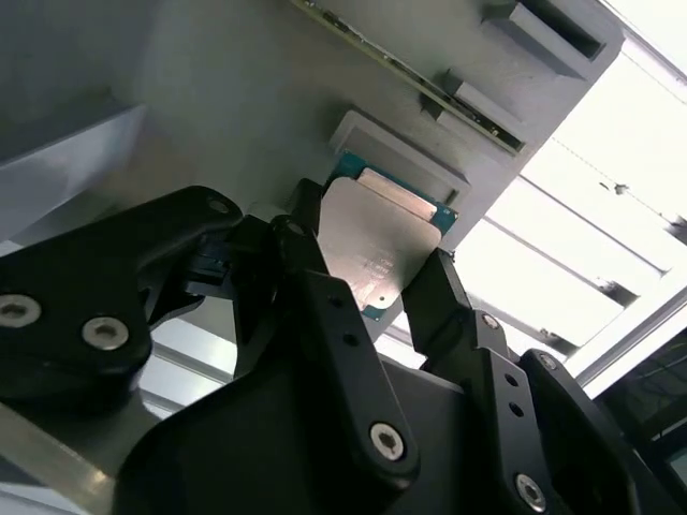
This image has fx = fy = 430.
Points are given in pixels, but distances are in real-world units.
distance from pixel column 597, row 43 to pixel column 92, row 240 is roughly 151 millimeters
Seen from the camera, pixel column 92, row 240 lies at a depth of 78 millimeters.
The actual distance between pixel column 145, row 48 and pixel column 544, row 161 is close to 165 millimeters.
